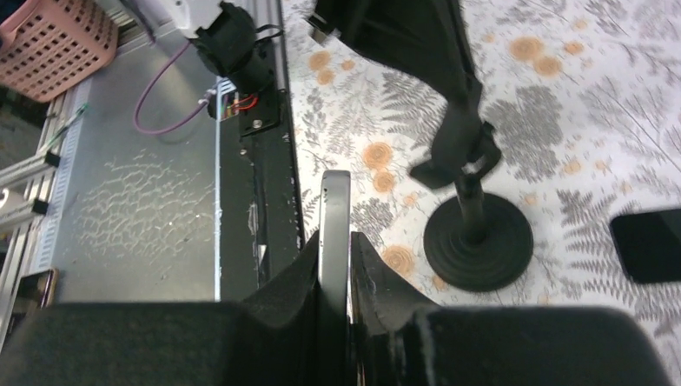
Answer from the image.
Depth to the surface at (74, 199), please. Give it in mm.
about 686 millimetres
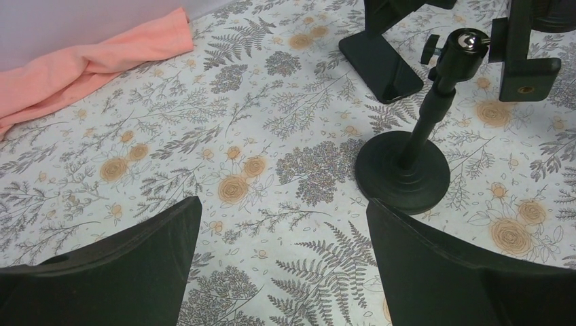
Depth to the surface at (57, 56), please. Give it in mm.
about 478 millimetres
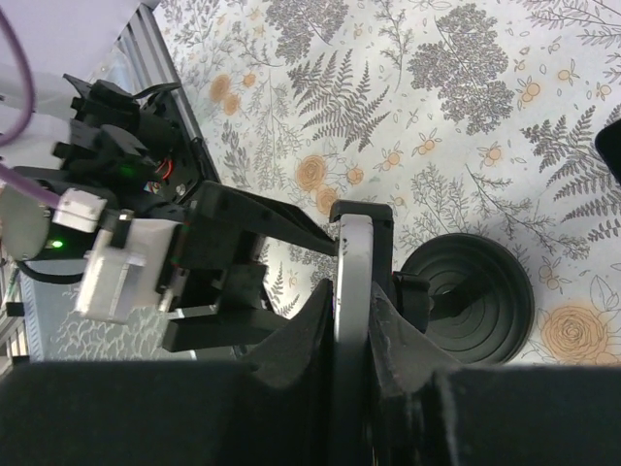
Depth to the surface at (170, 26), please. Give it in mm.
about 683 millimetres
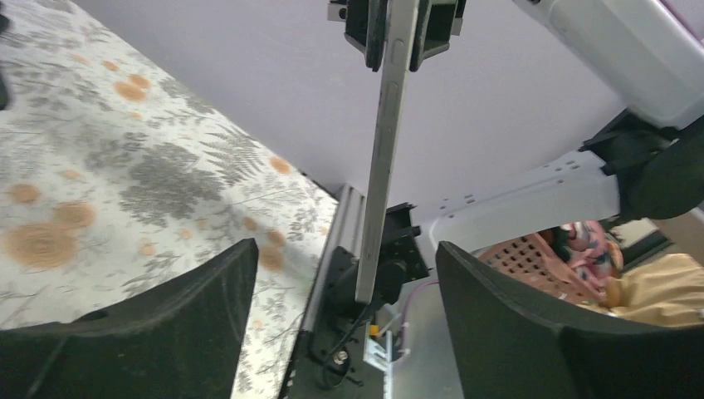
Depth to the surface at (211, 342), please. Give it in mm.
about 99 millimetres
